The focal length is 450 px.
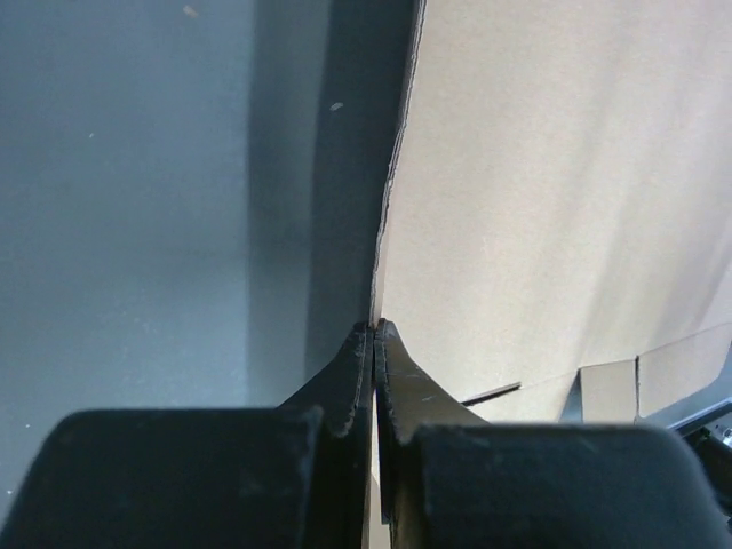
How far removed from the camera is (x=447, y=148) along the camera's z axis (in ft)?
0.595

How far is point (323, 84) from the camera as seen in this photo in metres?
0.148

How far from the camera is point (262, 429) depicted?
0.109ft

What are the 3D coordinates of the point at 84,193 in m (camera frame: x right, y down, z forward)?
(-0.083, -0.024, 0.128)

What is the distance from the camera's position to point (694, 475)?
3.1 cm

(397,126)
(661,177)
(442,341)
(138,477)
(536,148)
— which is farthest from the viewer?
(661,177)

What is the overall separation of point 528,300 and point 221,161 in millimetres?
180

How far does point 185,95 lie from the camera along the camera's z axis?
130 mm

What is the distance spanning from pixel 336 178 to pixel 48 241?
0.093m

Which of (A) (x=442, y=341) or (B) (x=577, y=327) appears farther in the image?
(B) (x=577, y=327)

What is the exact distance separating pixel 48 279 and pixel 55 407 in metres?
0.048

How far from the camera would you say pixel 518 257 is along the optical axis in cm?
23.0

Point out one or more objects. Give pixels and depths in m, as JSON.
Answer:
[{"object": "paper box", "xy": [550, 207], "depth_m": 0.226}]

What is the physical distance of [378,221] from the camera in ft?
0.594

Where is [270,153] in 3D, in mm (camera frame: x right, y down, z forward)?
(-34, -41, 149)

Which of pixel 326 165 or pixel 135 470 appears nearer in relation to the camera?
pixel 135 470

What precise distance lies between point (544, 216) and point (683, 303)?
203mm

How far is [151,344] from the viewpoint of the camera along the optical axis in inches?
6.19
